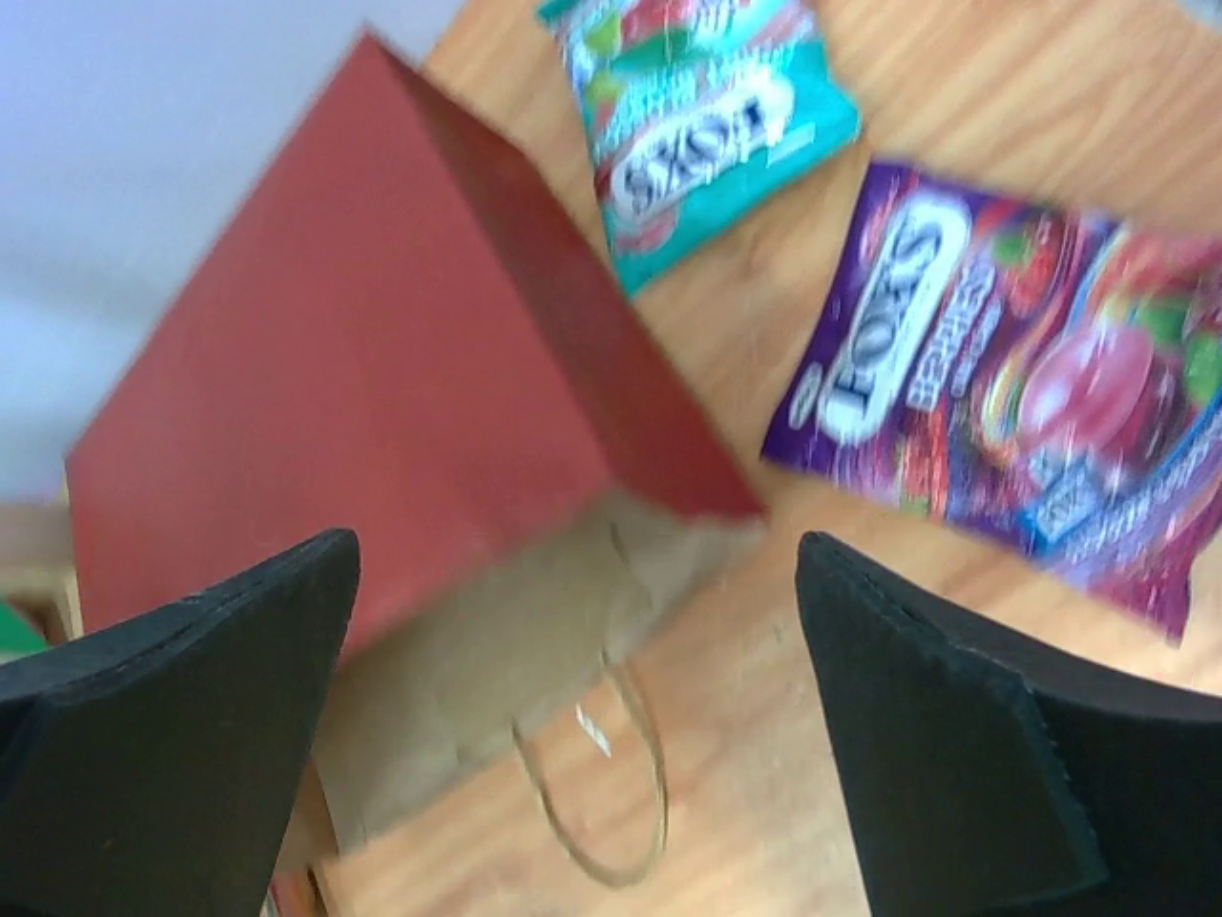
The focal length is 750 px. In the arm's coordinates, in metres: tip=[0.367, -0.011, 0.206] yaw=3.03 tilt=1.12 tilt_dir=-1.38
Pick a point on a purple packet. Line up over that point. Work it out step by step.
Purple packet: at (1007, 377)
Spot straight below the gripper: (835, 567)
Gap right in the picture ≈ 0.072 m
Gap up in the picture ≈ 0.064 m
Picture right, in the arm's axes = (cos(yaw), sin(yaw)) = (cos(3.03), sin(3.03)) = (-0.994, 0.111)
Picture up, in the arm's axes = (-sin(yaw), cos(yaw)) = (-0.111, -0.994)
Move = gap right × picture right + gap up × picture up = 0.072 × (-0.994, 0.111) + 0.064 × (-0.111, -0.994) = (-0.079, -0.056) m
Goal = tip + move = (0.367, -0.011) + (-0.079, -0.056) = (0.288, -0.067) m
Distance to move = √((-0.079)² + (-0.056)²) = 0.097 m
Lined up already (within 0.02 m)? 0.097 ≥ 0.02, so no
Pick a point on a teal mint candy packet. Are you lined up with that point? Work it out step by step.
Teal mint candy packet: at (701, 125)
Spot straight below the gripper: (835, 567)
Gap right in the picture ≈ -0.042 m
Gap up in the picture ≈ 0.201 m
Picture right, in the arm's axes = (cos(yaw), sin(yaw)) = (cos(3.03), sin(3.03)) = (-0.994, 0.111)
Picture up, in the arm's axes = (-sin(yaw), cos(yaw)) = (-0.111, -0.994)
Move = gap right × picture right + gap up × picture up = -0.042 × (-0.994, 0.111) + 0.201 × (-0.111, -0.994) = (0.019, -0.204) m
Goal = tip + move = (0.367, -0.011) + (0.019, -0.204) = (0.386, -0.215) m
Distance to move = √(0.019² + (-0.204)²) = 0.205 m
Lined up (within 0.02 m)? 0.205 ≥ 0.02, so no
